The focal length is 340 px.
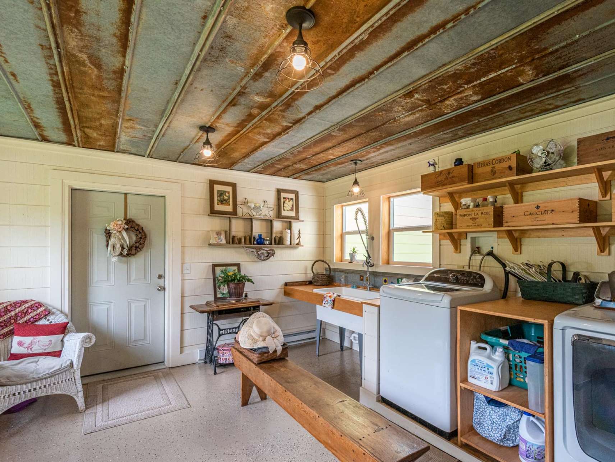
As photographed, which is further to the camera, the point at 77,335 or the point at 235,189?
the point at 235,189

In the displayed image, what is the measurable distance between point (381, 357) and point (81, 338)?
2455 millimetres

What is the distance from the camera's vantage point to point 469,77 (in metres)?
1.90

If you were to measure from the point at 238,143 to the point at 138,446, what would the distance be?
2.46 metres

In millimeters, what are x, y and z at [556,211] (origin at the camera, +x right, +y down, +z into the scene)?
(1580, -124, 2078)

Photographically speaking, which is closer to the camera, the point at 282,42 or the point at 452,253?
the point at 282,42

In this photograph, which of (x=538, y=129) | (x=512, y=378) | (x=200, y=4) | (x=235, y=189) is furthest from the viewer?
(x=235, y=189)

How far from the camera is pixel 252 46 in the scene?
1669 millimetres

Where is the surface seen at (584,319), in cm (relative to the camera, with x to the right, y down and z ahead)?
(129, 41, 152)

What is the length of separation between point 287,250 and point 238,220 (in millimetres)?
784

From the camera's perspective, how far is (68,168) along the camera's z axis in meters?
3.40

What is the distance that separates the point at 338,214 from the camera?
4711 mm

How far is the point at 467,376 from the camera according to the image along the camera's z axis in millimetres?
2145

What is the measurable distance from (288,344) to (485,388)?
287 centimetres

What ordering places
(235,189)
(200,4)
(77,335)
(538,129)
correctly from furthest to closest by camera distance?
(235,189), (77,335), (538,129), (200,4)

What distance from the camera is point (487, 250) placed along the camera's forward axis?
277 centimetres

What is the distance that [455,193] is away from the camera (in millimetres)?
2891

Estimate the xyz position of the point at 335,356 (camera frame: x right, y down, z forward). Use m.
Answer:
(0.35, 1.51, 4.07)

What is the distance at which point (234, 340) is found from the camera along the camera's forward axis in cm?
412

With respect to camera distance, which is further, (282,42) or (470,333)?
(470,333)

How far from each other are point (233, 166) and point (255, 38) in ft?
8.20

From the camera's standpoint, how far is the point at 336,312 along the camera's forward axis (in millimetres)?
3570

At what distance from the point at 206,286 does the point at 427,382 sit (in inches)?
107
